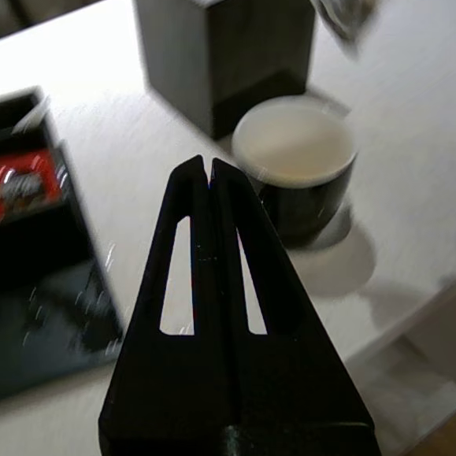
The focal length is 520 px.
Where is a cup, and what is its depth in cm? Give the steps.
Position in the image: (294, 139)
Edges: (267, 101), (333, 216)
Apparent size = √((333 - 267)² + (216 - 101)²) = 133 px
Actual size ≈ 10.4 cm
Depth = focal length × actual size / apparent size = 520 × 10.4 / 133 = 40.7 cm
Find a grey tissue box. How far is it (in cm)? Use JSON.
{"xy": [224, 9], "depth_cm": 42.6}
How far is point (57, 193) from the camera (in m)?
0.443
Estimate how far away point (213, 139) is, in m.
0.525
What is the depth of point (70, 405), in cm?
36.9
